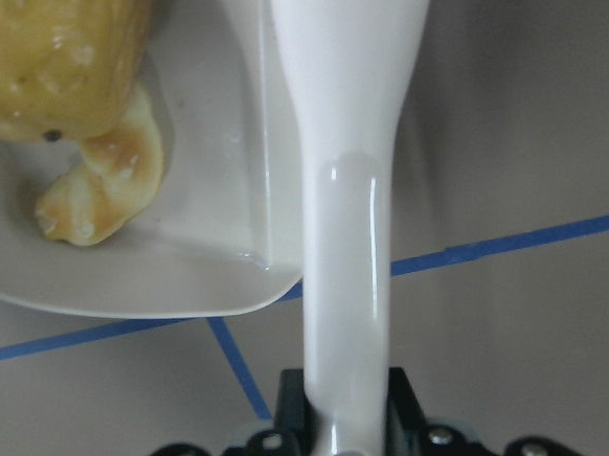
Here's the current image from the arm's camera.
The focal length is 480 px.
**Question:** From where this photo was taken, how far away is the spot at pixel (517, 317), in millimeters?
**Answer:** Looks like 278 millimeters.

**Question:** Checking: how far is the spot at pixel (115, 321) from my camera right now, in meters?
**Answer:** 0.291 meters.

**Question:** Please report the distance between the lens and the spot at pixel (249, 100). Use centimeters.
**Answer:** Estimated at 21.3 centimeters.

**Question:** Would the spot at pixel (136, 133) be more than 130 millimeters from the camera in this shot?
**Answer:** yep

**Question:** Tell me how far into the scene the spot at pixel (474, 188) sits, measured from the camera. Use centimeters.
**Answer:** The camera is 23.5 centimeters from the spot at pixel (474, 188).

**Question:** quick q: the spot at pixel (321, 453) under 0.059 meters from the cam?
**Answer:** nope

